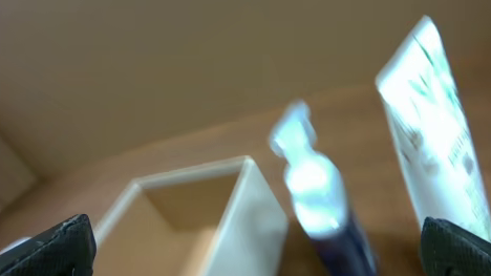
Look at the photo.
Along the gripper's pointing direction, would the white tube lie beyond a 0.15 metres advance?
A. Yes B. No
B
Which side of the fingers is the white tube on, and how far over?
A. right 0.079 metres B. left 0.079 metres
A
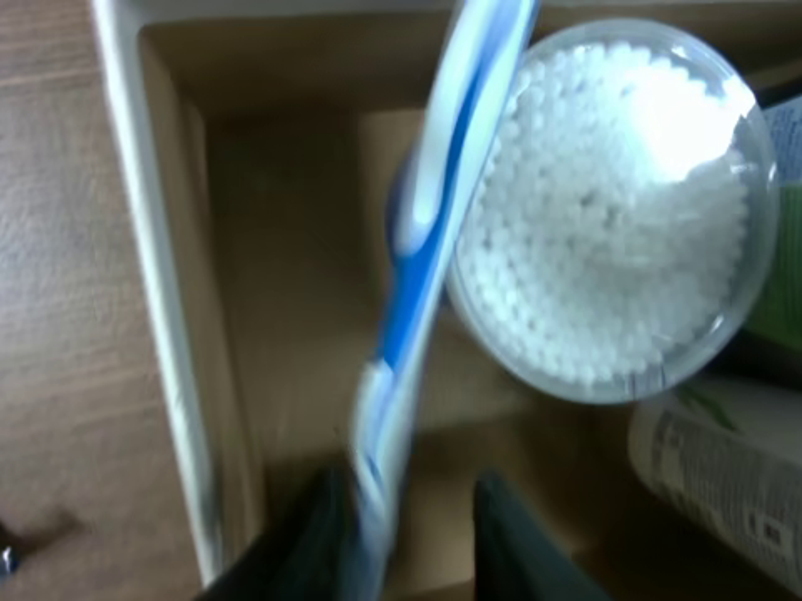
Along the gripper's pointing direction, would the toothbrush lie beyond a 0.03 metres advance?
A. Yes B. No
B
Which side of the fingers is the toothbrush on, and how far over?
Right 0.011 metres
